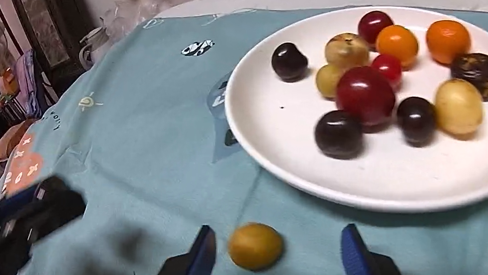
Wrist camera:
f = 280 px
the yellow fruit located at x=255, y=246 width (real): 3 cm
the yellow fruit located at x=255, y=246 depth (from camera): 14 cm
